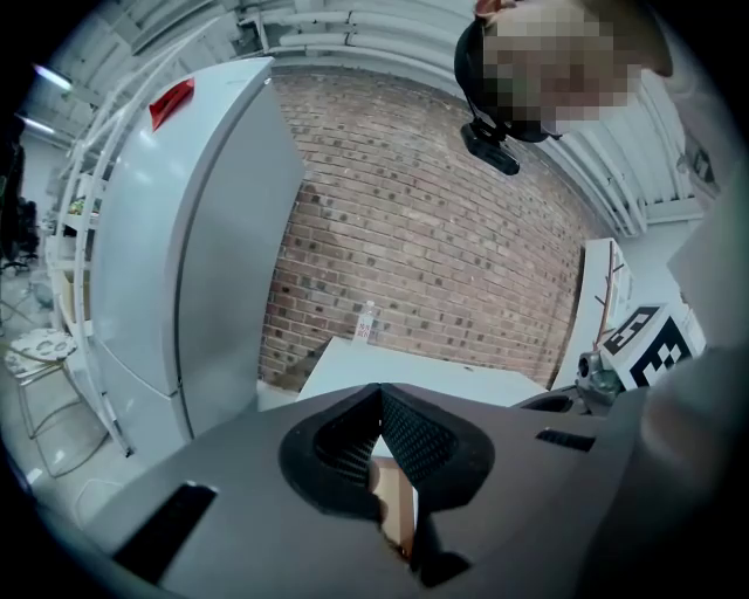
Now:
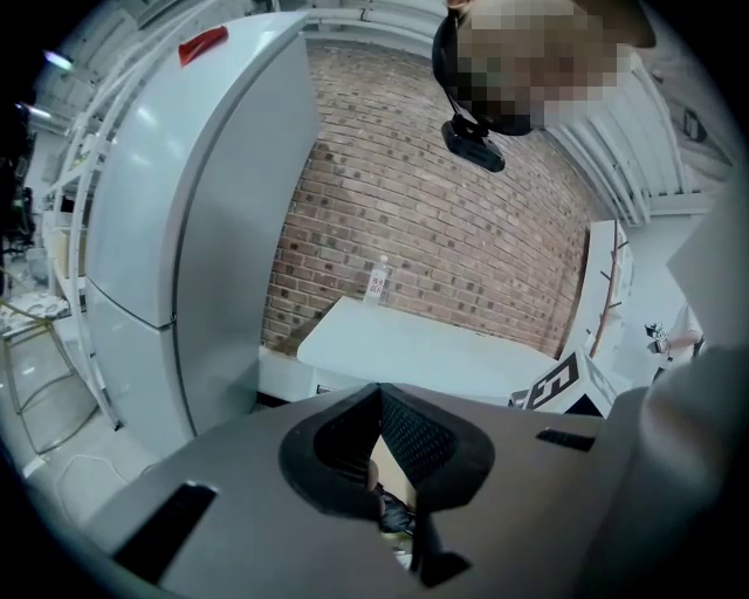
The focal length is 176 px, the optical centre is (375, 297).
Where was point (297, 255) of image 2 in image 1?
[289, 298]
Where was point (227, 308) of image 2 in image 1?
[225, 360]
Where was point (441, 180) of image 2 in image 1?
[428, 217]
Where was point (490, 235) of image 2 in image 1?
[479, 269]
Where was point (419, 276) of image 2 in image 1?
[407, 315]
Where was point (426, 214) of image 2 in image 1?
[413, 254]
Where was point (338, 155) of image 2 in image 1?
[325, 196]
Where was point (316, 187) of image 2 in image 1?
[304, 231]
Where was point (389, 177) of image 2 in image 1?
[375, 218]
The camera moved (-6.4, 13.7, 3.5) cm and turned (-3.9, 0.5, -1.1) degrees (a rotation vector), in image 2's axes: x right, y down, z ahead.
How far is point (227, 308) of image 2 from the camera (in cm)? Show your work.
Match in image 1: (225, 360)
Lens distortion: too large to triangulate
Depth ~ 44.9 cm
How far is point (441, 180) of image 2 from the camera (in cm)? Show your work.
Match in image 1: (428, 217)
Lens distortion: too large to triangulate
Depth ~ 77.3 cm
